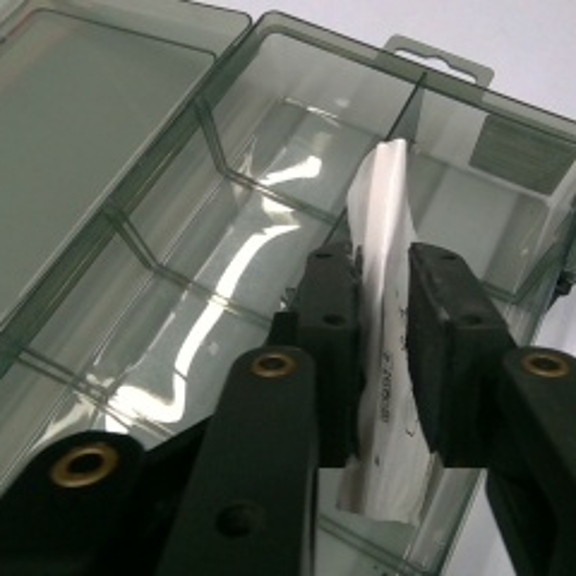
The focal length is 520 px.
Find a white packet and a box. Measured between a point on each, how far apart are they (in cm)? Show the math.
White packet: pixel (385, 478), depth ≈ 10.4 cm
Box: pixel (99, 162), depth ≈ 20.7 cm
Difference across the image ≈ 13.8 cm
Depth difference = 20.7 - 10.4 = 10.3 cm
Total distance = √(difference across the image² + depth difference²) = √(13.8² + 10.3²) = 17.2 cm
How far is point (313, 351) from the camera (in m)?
0.083
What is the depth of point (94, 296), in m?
0.174
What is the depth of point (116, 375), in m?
0.175
